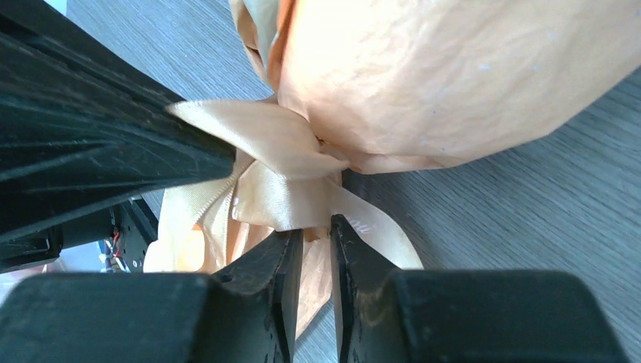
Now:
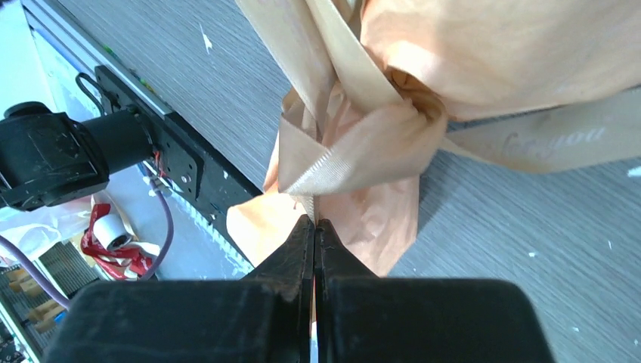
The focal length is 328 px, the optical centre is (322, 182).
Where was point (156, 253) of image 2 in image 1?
hidden
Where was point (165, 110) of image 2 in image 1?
[135, 196]
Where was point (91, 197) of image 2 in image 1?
[44, 266]
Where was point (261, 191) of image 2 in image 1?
hidden
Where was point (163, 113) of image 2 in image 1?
[133, 199]
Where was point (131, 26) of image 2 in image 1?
hidden
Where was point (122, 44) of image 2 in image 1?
hidden
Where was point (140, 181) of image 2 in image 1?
[96, 257]
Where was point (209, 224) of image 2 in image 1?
hidden
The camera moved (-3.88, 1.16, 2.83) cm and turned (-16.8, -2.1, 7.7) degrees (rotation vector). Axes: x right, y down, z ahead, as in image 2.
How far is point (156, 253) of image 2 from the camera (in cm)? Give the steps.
Same point in image 1: hidden, so can't triangulate
Depth by eye ≈ 60.7 cm
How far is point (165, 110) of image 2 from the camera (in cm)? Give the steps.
Same point in image 1: (135, 196)
Lens distortion: small
Without the rotation = (135, 196) rotated by (16.8, 2.1, -7.7) degrees = (144, 124)
Shift in x = 144 − 165 = -21 px
Pixels from centre = 144 − 322 = -178 px
Depth = (focal length × move right − pixels from centre × move ahead) ÷ shift = (328 × (-3.88) − (-178) × 2.83) ÷ (-21) = (-1272.64 − (-503.74)) ÷ (-21) = -768.9 ÷ (-21) = 36.6 cm
